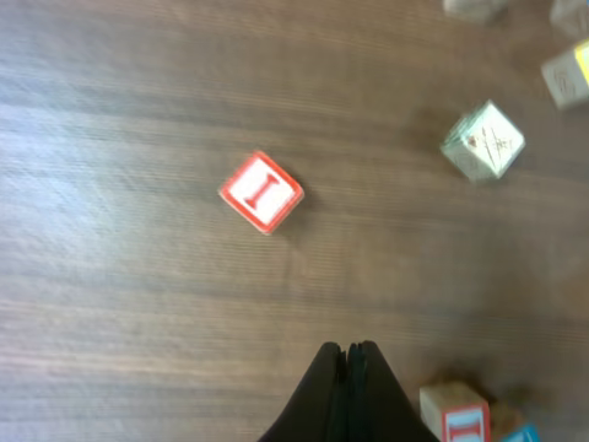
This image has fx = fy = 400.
The red-lettered wooden cube located at (x=261, y=192) lies to the gripper's left.
Per the wrist feed, pointing the jaws at the small wooden cube located at (x=486, y=141) needs a move up.
With respect to the gripper tips, the lateral displacement of the small wooden cube located at (x=486, y=141) is 7.6 cm to the right.
